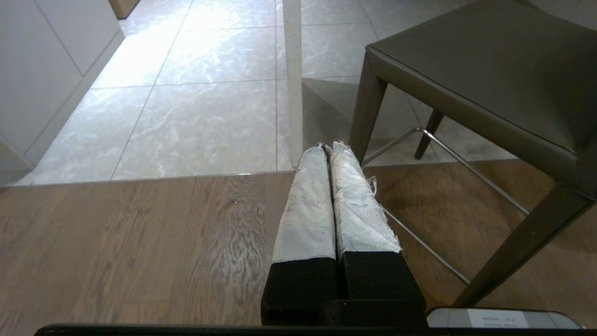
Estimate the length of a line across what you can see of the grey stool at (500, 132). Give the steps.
Physical size ≈ 45.0 cm
Opposite edges: (428, 21), (563, 228)
Apparent size = sqrt((563 - 428)^2 + (228 - 21)^2) = 247 px
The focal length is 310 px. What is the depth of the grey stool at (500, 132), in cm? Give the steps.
Distance = focal length * physical size / apparent size = 310 * 45.0 / 247 = 56.5 cm
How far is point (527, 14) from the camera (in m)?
0.65
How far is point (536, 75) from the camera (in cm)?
50.0
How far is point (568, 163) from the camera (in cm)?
40.2
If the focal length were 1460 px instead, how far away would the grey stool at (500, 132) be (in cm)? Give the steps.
Distance = focal length * physical size / apparent size = 1460 * 45.0 / 247 = 266.0 cm
